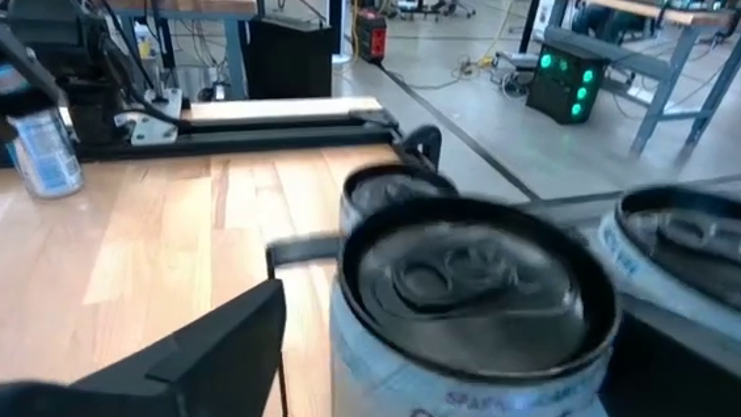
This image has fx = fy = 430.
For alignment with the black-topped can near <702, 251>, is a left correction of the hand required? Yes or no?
No
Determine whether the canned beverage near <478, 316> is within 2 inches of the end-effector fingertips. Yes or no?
Yes
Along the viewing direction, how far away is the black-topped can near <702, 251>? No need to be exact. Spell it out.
Four inches
